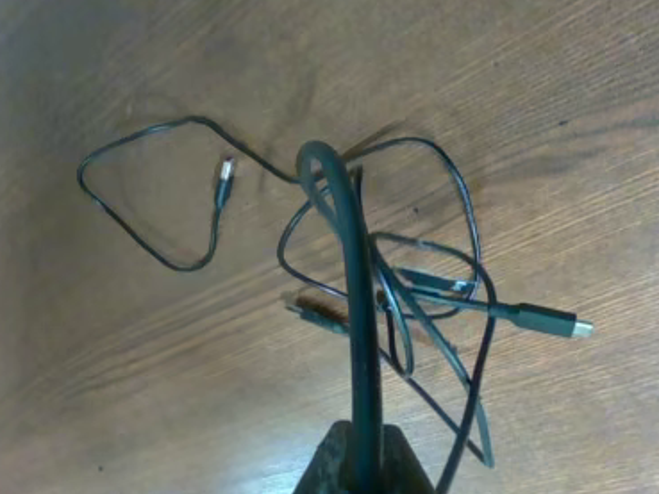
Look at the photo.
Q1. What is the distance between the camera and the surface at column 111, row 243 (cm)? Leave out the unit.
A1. 44.9

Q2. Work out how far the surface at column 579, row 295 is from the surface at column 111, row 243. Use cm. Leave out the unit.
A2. 33.3

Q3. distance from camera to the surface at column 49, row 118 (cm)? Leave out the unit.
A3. 44.7

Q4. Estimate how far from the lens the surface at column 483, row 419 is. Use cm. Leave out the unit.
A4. 34.9

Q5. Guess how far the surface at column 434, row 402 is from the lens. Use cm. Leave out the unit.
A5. 36.0

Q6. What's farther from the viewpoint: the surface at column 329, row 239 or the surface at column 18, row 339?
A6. surface at column 18, row 339

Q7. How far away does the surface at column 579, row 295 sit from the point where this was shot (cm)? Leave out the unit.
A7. 30.6

